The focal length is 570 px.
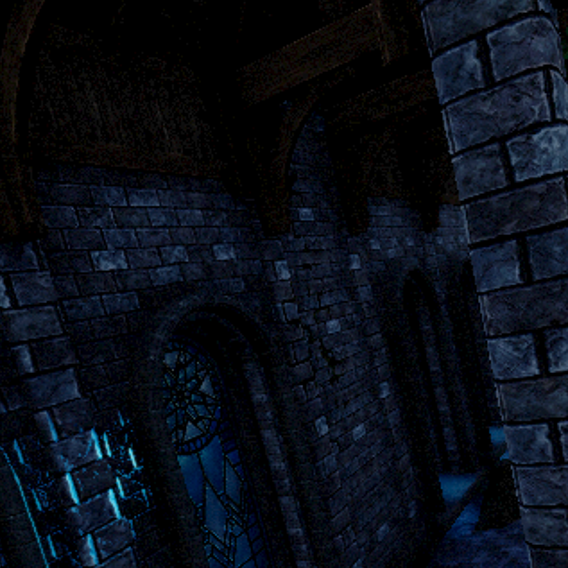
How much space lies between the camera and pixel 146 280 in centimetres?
549

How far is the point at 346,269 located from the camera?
8401 mm

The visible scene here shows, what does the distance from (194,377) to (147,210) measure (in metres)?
1.70

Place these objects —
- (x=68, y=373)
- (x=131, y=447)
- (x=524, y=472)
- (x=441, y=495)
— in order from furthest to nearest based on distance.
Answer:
(x=441, y=495)
(x=131, y=447)
(x=68, y=373)
(x=524, y=472)

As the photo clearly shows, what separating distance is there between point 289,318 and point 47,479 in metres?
3.31

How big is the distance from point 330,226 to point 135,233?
134 inches

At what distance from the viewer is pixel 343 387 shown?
25.0ft

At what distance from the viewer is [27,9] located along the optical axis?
4.07 m

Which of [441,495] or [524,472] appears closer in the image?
[524,472]

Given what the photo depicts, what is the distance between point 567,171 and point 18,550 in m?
3.90

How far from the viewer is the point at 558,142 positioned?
222 centimetres

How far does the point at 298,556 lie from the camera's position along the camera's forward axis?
621 cm

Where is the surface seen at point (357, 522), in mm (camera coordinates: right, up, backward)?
(966, -3165, -7157)

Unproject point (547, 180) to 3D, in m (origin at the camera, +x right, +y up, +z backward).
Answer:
(1.05, 0.41, -2.23)

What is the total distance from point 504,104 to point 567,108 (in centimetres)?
30

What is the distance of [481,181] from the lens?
2379mm

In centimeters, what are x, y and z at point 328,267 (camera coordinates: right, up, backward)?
(66, 18, -802)

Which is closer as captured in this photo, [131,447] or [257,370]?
[131,447]

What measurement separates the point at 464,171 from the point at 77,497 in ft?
11.9

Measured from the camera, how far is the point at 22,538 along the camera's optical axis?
3.81 m

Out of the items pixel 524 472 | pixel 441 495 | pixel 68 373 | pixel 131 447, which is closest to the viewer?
pixel 524 472

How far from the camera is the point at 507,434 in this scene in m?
2.39

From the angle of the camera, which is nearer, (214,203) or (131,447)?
(131,447)
